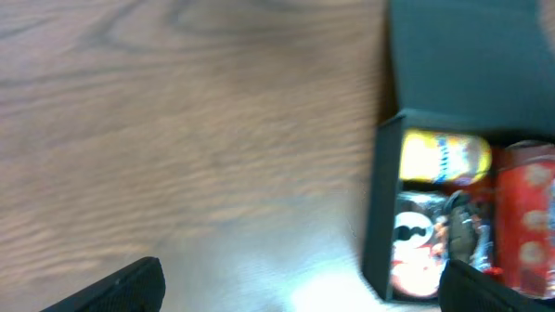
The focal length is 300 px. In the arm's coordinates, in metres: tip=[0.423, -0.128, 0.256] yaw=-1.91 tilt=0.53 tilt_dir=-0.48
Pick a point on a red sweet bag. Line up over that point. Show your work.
Red sweet bag: pixel (541, 219)
Spot straight below the gripper: (280, 209)
Gap right in the picture ≈ 0.234 m
Gap up in the picture ≈ 0.000 m
Picture right, in the arm's axes = (cos(yaw), sin(yaw)) = (cos(-1.91), sin(-1.91)) = (-0.333, -0.943)
Picture up, in the arm's axes = (-sin(yaw), cos(yaw)) = (0.943, -0.333)
Move = gap right · picture right + gap up · picture up = 0.234 · (-0.333, -0.943) + 0.000 · (0.943, -0.333) = (-0.078, -0.221) m
New position = tip + move = (0.423, -0.128) + (-0.078, -0.221) = (0.345, -0.349) m
Length of the move = √((-0.078)² + (-0.221)²) = 0.234 m
Lined up before moving (within 0.02 m)? 0.234 ≥ 0.02, so no
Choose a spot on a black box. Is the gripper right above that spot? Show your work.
Black box: pixel (484, 87)
Spot straight below the gripper: (280, 209)
Gap right in the picture ≈ 0.204 m
Gap up in the picture ≈ 0.130 m
Picture right, in the arm's axes = (cos(yaw), sin(yaw)) = (cos(-1.91), sin(-1.91)) = (-0.333, -0.943)
Picture up, in the arm's axes = (-sin(yaw), cos(yaw)) = (0.943, -0.333)
Move = gap right · picture right + gap up · picture up = 0.204 · (-0.333, -0.943) + 0.130 · (0.943, -0.333) = (0.055, -0.236) m
New position = tip + move = (0.423, -0.128) + (0.055, -0.236) = (0.478, -0.364) m
Length of the move = √(0.055² + (-0.236)²) = 0.242 m
Lined up (within 0.02 m)? 0.242 ≥ 0.02, so no
